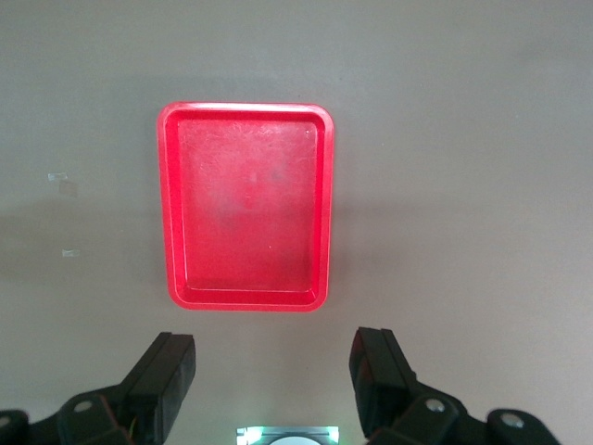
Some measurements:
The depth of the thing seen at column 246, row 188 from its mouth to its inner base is 0.028 m.
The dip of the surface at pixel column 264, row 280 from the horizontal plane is 0°.
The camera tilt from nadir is 13°.
